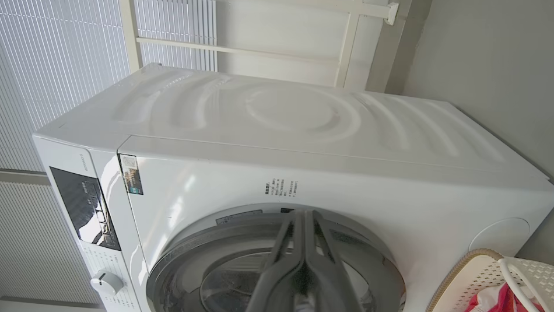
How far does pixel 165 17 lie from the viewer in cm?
133.8

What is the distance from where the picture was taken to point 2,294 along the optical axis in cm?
224.9

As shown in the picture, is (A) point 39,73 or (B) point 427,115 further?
(A) point 39,73

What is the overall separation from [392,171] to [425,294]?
1.051ft

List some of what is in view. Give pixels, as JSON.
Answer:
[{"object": "door", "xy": [231, 293]}]

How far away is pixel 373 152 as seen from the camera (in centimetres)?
47.8

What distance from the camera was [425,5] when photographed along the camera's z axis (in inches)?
41.28

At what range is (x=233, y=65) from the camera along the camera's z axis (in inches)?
55.12

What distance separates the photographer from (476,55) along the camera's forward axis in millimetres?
753

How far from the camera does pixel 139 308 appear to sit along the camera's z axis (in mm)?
585

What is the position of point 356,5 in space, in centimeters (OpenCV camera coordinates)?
(31.3, -58.2, 117.7)

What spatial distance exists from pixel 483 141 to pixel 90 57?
5.388 feet

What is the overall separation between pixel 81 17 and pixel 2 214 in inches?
57.62

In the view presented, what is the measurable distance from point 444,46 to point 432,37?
0.098 metres

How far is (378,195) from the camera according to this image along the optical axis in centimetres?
43.0

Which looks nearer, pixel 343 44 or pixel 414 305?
pixel 414 305

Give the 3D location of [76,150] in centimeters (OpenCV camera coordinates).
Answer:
(-28.0, -0.6, 42.0)

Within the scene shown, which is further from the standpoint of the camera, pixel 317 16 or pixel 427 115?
pixel 317 16
